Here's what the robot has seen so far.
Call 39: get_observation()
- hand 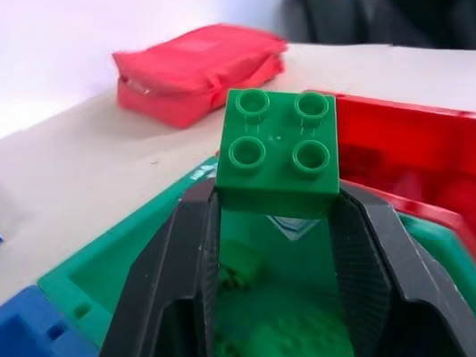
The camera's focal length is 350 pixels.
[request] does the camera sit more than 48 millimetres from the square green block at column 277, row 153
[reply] yes
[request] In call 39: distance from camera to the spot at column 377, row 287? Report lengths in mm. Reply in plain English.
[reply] The spot at column 377, row 287 sits about 61 millimetres away.
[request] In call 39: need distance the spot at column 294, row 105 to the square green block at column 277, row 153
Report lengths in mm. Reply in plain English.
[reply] Somewhere around 14 millimetres.
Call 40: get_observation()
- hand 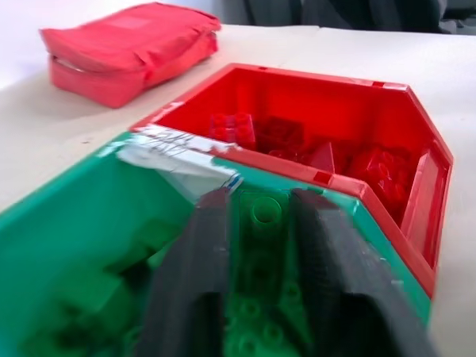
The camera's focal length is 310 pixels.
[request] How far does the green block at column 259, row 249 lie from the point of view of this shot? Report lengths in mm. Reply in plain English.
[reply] Close to 103 millimetres.
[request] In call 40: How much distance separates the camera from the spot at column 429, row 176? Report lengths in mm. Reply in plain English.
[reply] The spot at column 429, row 176 sits about 193 millimetres away.
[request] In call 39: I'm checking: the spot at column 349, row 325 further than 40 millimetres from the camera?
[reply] yes
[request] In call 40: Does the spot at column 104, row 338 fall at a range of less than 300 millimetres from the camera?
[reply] yes
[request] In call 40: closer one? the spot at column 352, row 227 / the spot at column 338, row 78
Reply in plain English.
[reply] The spot at column 352, row 227, it seems.
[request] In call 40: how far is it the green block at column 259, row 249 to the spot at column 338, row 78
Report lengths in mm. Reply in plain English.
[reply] My estimate is 179 millimetres.
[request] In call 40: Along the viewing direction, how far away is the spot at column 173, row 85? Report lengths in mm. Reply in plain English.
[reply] That's 475 millimetres.
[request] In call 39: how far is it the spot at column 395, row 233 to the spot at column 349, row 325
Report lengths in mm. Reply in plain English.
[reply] It's about 22 millimetres.
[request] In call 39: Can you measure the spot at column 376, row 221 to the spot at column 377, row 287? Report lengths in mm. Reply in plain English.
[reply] approx 13 millimetres
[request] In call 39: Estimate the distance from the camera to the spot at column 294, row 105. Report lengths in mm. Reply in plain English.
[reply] About 91 millimetres from the camera.
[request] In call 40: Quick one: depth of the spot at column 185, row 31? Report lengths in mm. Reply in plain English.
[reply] It's about 466 millimetres away.
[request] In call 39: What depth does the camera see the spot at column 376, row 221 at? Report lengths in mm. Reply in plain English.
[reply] Around 68 millimetres.
